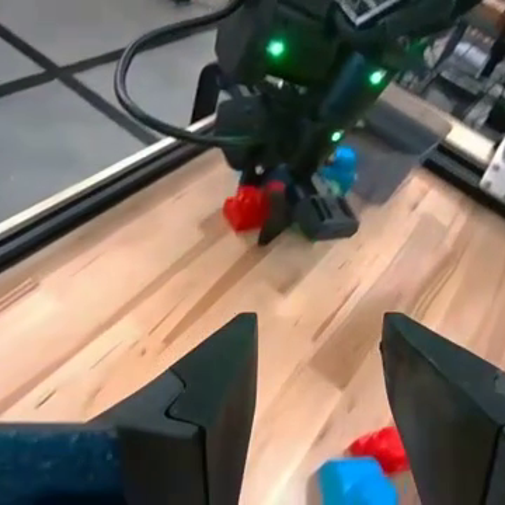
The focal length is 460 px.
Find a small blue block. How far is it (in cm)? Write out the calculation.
Location: (354, 483)
Edge pixels: (319, 481), (389, 481)
Size in the image = 389 − 319 = 70 px
Real size ≈ 4.8 cm
Distance from the camera = focal length × real size ÷ size in the image = 460 × 4.8 ÷ 70 = 31.5 cm
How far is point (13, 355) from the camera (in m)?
0.325
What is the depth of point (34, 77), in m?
1.878
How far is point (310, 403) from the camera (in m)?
0.367
